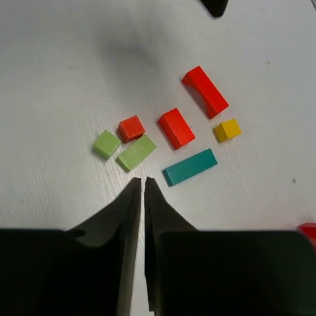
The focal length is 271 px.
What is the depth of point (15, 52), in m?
0.356
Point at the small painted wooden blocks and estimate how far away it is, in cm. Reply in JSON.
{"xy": [175, 127], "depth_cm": 36.4}
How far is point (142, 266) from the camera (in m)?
0.334
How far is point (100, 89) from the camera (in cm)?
37.5
